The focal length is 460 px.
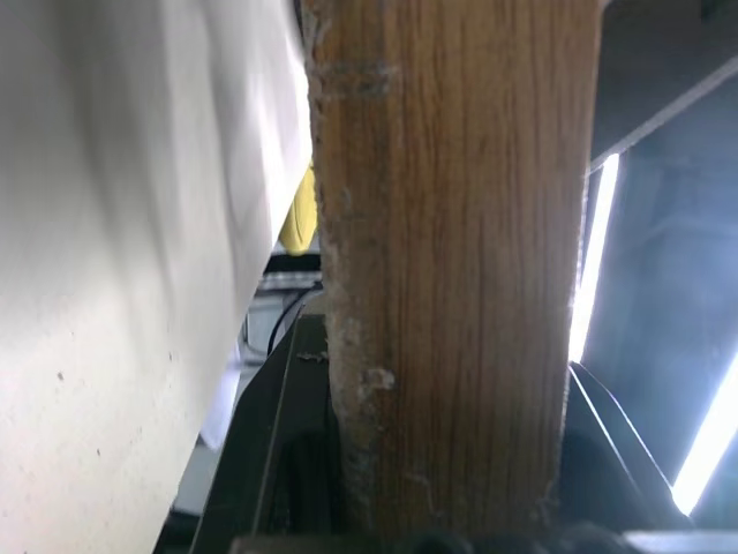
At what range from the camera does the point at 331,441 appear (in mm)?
59

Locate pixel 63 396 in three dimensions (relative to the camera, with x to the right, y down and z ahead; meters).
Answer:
(-0.086, 0.033, 0.126)

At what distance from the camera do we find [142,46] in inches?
5.75

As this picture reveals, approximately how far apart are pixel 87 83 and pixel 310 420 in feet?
0.375

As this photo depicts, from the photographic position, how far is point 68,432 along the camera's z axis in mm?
129

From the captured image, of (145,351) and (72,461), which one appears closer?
(72,461)

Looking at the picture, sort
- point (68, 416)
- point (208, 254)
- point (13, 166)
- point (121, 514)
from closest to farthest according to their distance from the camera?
point (13, 166) < point (68, 416) < point (121, 514) < point (208, 254)

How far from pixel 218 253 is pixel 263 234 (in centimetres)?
9.0

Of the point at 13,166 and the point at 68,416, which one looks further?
the point at 68,416

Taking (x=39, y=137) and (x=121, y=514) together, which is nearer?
(x=39, y=137)

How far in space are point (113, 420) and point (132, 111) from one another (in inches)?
4.03

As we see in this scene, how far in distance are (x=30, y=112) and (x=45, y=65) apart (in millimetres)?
12

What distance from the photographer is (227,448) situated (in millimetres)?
60

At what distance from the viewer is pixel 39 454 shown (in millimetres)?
119

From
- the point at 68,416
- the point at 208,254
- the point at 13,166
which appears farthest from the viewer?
the point at 208,254

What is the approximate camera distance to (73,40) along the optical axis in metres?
0.112

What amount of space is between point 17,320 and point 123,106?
0.071 meters

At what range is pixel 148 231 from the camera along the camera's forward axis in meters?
0.161

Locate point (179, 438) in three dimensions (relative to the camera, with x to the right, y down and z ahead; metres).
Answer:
(-0.086, 0.072, 0.205)

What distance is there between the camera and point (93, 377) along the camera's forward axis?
0.139 m

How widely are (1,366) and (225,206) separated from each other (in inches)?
5.80

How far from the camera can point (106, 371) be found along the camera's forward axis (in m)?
0.145

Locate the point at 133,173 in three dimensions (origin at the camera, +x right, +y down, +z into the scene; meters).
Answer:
(-0.077, -0.034, 0.147)
